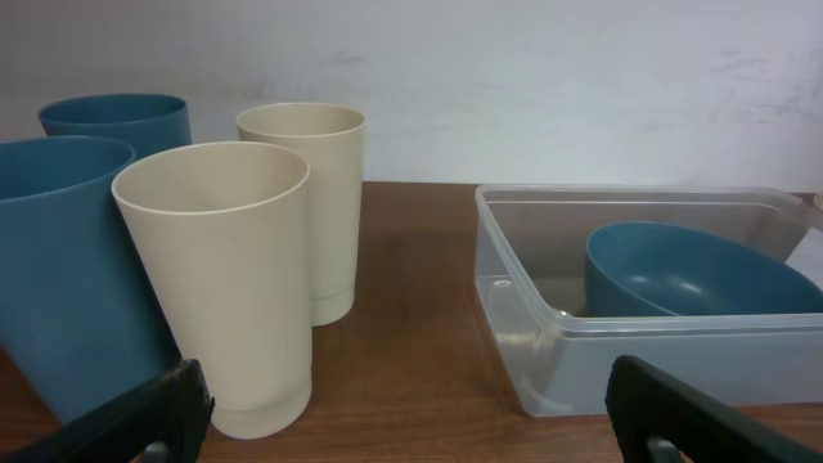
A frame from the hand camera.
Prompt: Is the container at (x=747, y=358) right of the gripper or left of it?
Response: right

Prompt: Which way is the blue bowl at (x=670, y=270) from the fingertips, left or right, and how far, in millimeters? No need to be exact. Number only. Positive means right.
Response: 253

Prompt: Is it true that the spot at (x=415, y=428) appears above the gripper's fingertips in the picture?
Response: no

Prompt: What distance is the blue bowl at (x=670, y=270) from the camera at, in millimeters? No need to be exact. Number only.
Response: 405

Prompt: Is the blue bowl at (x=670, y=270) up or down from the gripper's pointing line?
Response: down

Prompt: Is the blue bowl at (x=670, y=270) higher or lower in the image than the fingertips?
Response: higher

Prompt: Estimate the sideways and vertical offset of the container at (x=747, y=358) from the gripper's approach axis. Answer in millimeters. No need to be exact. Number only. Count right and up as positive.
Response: 211, -113

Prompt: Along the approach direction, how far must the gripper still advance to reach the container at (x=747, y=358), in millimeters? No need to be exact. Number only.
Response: 128

